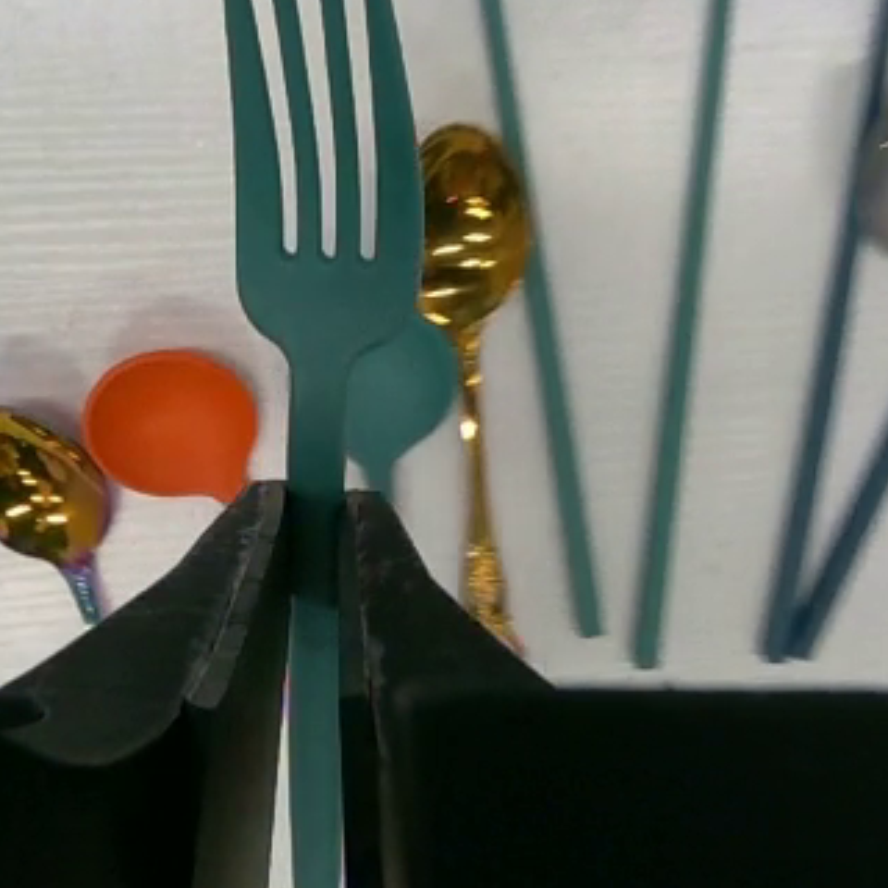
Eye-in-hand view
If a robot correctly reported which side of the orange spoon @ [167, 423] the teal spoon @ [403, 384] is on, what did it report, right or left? right
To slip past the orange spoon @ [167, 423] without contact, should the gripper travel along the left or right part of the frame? right
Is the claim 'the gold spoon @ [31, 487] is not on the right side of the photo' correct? yes
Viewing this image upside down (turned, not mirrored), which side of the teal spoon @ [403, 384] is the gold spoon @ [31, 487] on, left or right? right
